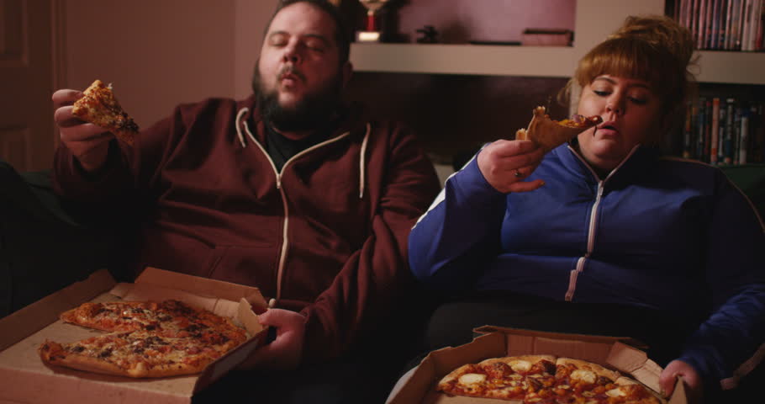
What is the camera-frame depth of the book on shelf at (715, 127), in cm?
245.5
